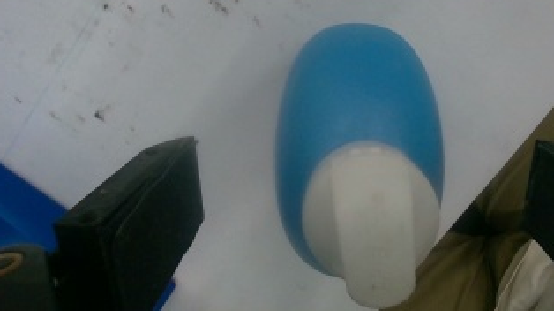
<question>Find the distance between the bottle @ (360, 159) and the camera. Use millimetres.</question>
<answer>93</answer>
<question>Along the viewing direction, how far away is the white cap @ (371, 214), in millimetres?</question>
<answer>84</answer>
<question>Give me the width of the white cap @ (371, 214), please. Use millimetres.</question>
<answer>32</answer>
